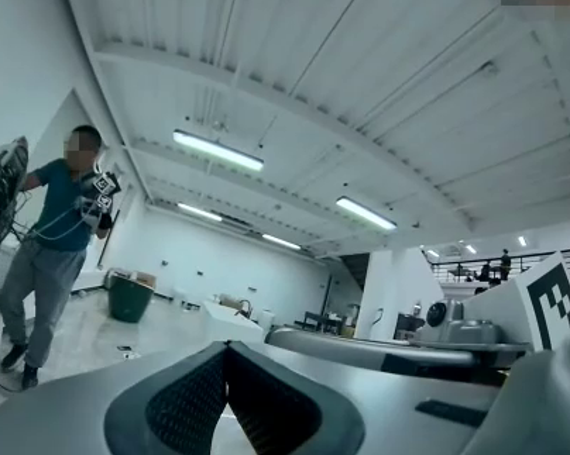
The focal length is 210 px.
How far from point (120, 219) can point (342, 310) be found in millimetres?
5994

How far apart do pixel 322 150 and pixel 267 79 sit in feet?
3.72

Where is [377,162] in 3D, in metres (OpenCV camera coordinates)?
(1.066, -0.727, 2.391)

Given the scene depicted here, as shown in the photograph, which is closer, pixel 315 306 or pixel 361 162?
pixel 361 162

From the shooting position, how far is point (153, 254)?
168.83 inches

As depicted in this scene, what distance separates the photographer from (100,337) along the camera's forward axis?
1.64m

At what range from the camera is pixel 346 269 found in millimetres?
5763

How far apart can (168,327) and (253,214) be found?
3.09 metres

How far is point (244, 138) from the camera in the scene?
2.71 metres

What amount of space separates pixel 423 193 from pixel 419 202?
560mm

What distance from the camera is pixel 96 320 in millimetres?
1987

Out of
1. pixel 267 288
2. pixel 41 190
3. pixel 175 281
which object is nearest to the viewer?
pixel 41 190

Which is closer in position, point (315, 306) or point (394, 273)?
point (394, 273)

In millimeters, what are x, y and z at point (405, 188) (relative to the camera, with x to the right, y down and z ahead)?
(1764, -566, 3025)

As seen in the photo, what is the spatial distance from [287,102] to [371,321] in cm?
469.6

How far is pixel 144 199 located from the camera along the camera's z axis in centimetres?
435.1

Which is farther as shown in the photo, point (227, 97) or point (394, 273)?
point (394, 273)

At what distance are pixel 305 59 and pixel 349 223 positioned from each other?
338.1 cm

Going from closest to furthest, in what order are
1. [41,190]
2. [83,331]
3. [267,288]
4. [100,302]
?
[41,190] → [83,331] → [100,302] → [267,288]

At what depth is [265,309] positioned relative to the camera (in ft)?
16.49

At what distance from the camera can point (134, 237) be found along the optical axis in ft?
13.65

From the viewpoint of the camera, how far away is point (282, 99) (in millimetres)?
1894

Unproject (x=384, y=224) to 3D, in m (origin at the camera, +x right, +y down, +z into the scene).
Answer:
(1.676, -0.052, 3.584)
